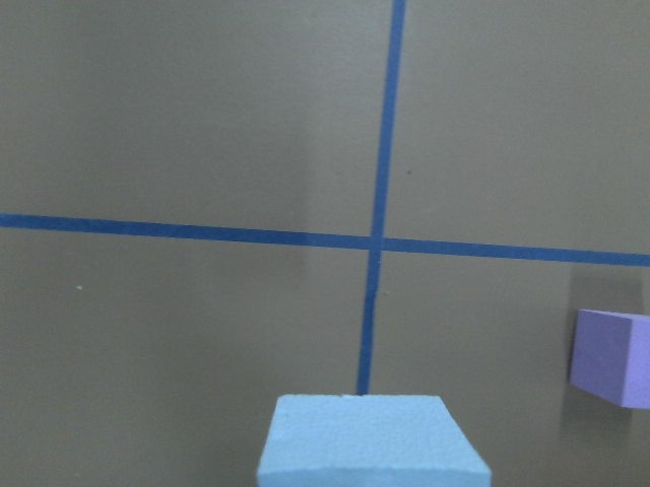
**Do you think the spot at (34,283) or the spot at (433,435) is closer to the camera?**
the spot at (433,435)

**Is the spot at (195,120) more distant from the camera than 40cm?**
no

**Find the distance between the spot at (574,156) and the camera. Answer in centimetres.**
37.8cm

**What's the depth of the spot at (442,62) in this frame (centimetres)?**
36.6cm

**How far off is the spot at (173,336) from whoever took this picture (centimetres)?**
34.4cm

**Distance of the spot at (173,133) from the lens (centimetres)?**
34.3cm

